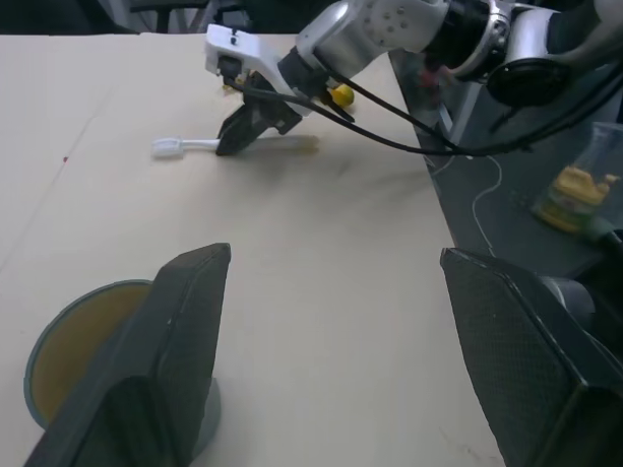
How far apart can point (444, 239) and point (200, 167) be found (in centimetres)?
26.7

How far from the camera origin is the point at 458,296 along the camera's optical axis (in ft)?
0.312

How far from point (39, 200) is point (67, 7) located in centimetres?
74.5

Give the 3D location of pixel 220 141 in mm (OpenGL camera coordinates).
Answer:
(-101, 102, -443)

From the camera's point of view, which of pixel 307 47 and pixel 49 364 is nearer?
pixel 49 364

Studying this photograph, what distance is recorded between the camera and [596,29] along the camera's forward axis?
31.0cm

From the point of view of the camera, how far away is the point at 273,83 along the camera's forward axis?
373mm

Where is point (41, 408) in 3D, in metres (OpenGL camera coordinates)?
(-0.117, -0.076, -0.171)

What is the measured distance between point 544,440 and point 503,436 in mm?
11

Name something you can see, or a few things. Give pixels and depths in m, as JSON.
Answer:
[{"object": "toothbrush", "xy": [182, 145], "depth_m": 0.468}]

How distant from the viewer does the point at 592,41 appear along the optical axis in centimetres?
31.5

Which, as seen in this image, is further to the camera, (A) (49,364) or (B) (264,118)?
(B) (264,118)

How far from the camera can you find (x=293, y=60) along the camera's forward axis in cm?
37.2

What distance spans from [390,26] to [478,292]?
0.322 meters

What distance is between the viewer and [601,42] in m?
0.312

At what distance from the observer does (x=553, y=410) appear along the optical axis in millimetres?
61

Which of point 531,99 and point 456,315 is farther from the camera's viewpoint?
point 531,99

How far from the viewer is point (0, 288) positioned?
0.324 meters
